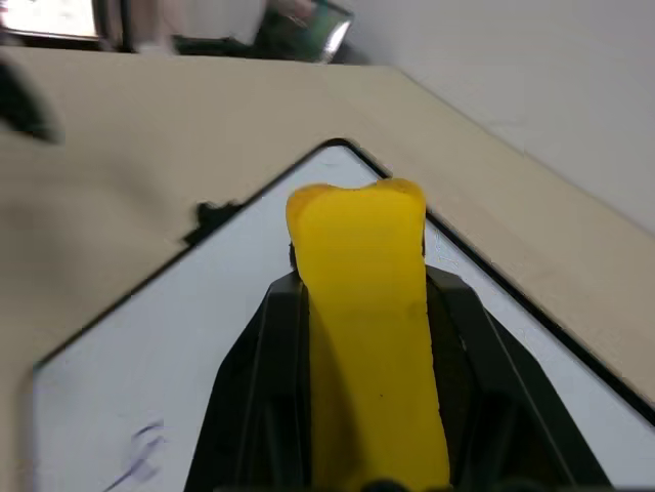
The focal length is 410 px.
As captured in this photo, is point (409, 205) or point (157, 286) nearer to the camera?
point (409, 205)

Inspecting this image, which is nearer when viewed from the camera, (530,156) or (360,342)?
(360,342)

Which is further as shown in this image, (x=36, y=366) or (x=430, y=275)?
(x=36, y=366)

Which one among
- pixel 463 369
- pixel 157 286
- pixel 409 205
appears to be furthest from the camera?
pixel 157 286

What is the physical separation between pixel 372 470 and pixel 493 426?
0.085ft

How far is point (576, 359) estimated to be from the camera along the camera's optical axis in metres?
0.122

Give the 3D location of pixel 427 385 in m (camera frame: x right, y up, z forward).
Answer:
(0.021, -0.028, 0.080)

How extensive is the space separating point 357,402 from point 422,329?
20mm

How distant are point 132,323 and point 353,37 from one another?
2.638ft

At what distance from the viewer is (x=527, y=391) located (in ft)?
0.204

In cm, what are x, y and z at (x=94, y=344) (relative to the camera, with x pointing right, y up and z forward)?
(-10.9, -4.8, 19.2)

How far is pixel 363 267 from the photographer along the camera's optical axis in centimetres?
8.7

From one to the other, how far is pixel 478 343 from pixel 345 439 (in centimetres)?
3.2

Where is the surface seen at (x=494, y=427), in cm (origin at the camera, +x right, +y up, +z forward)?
(2.7, -2.9, 6.3)

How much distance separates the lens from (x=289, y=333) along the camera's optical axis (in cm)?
7.3

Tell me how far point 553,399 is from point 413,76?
775 millimetres

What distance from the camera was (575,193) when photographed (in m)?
0.582

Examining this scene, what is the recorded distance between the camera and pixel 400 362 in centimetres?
8.1

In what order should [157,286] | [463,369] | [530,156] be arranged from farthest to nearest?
[530,156]
[157,286]
[463,369]

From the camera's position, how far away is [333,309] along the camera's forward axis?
0.277ft

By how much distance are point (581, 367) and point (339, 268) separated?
0.290ft

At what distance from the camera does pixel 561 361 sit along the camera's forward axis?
0.398 ft

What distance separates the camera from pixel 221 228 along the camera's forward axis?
7.64 inches
